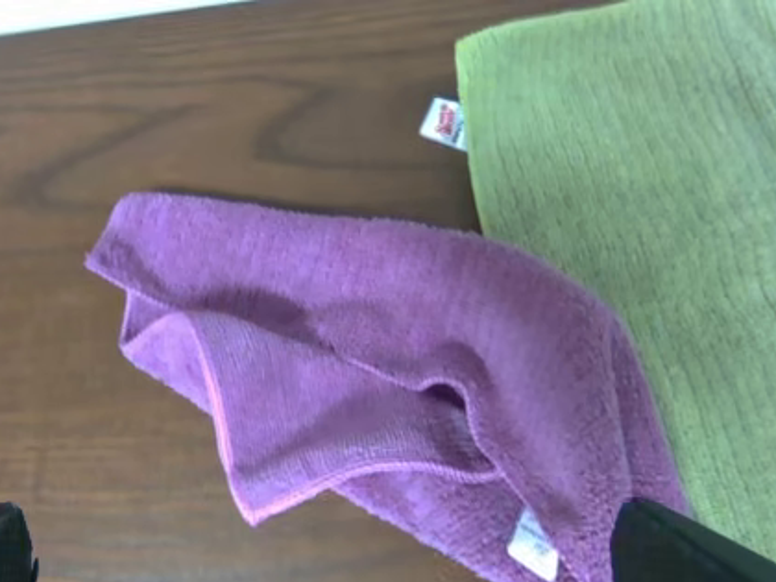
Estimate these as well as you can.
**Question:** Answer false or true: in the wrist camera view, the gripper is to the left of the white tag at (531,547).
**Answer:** true

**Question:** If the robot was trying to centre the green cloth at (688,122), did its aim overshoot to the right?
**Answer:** no

